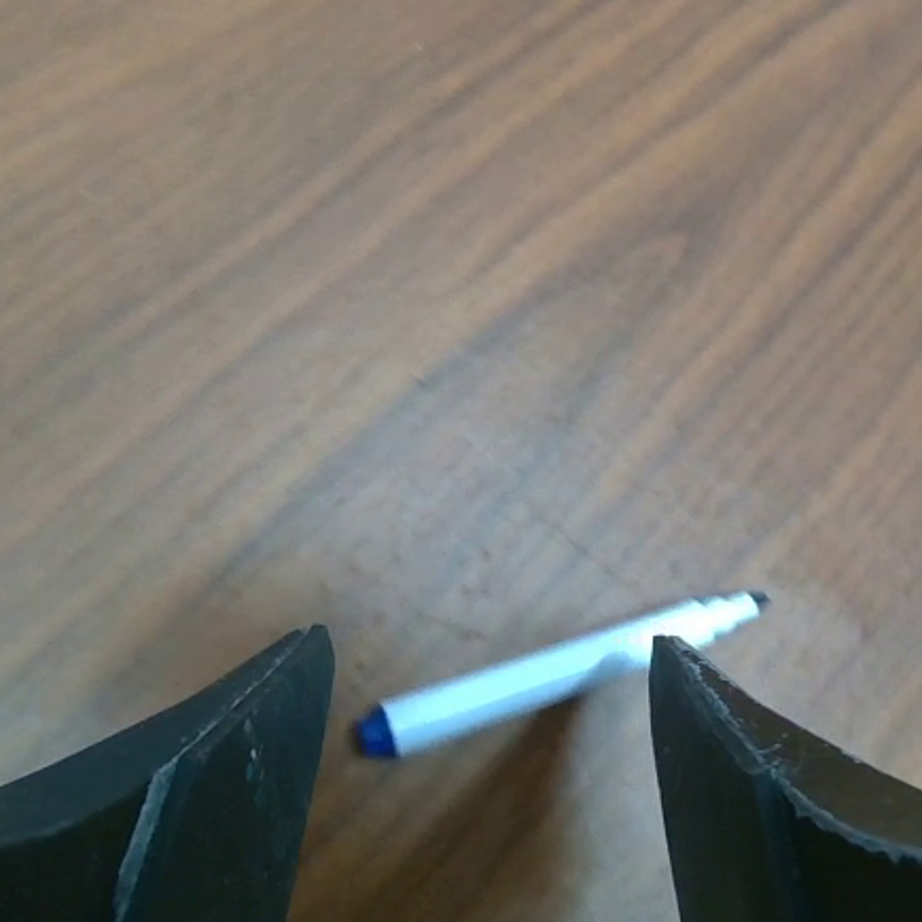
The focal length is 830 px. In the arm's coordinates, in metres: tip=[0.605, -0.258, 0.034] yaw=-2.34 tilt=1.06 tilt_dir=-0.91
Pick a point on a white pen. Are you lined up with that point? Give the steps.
White pen: at (562, 664)
Where the gripper would land if it went straight down: (475, 654)
Gap right in the image: about 0.018 m
Gap up in the image: about -0.002 m
Image right, in the arm's axes = (cos(yaw), sin(yaw)) = (cos(-2.34), sin(-2.34)) = (-0.696, -0.718)
Image up, in the arm's axes = (-sin(yaw), cos(yaw)) = (0.718, -0.696)
Move = gap right * image right + gap up * image up = 0.018 * (-0.696, -0.718) + (-0.002) * (0.718, -0.696) = (-0.014, -0.012) m
New position = tip + move = (0.605, -0.258) + (-0.014, -0.012) = (0.591, -0.270) m
Length of the move = sqrt((-0.014)^2 + (-0.012)^2) = 0.018 m
Lined up (within 0.02 m)? 0.018 < 0.02, so yes
